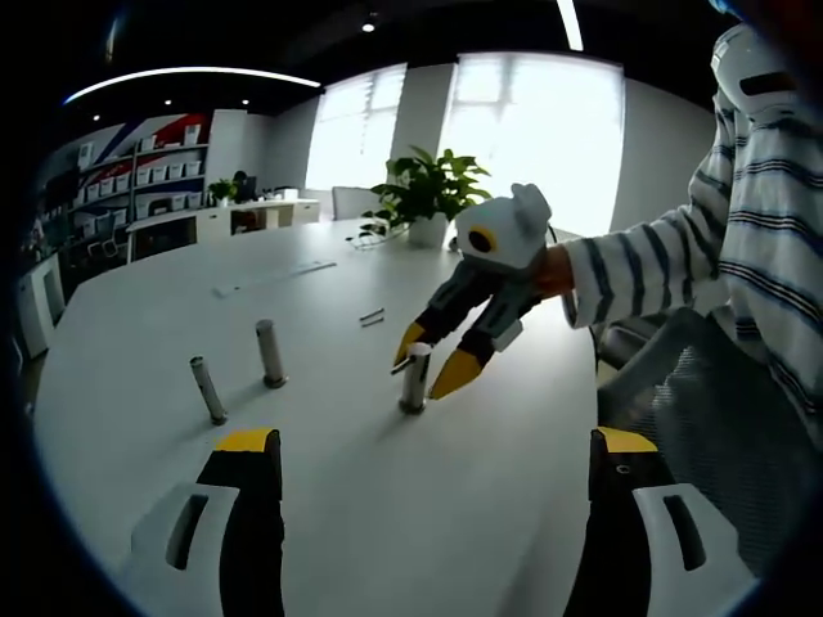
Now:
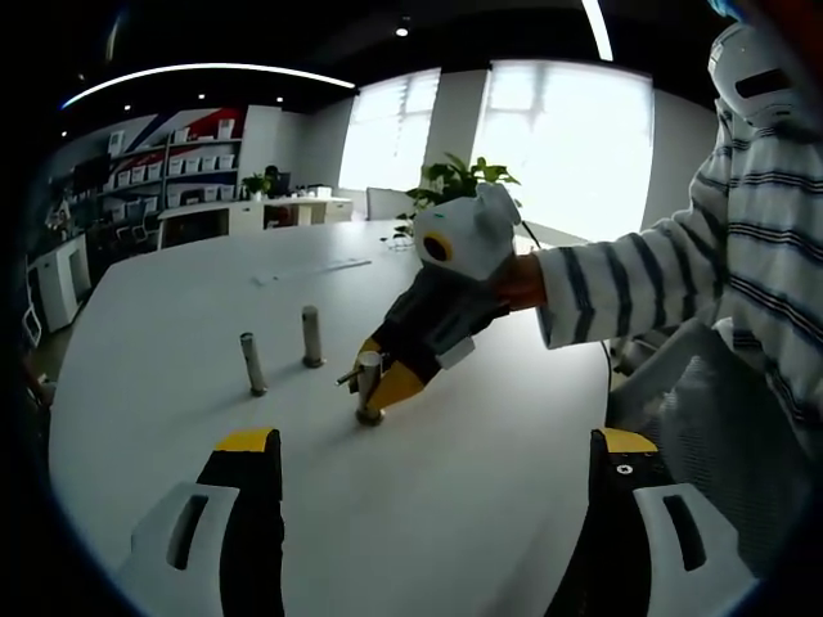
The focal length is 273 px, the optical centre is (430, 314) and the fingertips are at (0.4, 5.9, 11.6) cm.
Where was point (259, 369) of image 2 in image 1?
[215, 395]
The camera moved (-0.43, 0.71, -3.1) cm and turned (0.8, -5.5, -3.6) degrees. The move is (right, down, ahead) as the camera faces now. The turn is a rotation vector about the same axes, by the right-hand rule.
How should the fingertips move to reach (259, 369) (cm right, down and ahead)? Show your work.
Match in image 1: (215, 395)
Lens distortion: too large to triangulate
Depth by eye ~ 21.2 cm
Right of the camera ~ -15.7 cm
Down from the camera ~ 5.0 cm
Offset = (right, down, depth) - fingertips = (-15.7, 5.0, 21.2) - (0.4, 5.9, 11.6) = (-16.1, -0.9, 9.6) cm
Would closing now pinch that exact spot? no
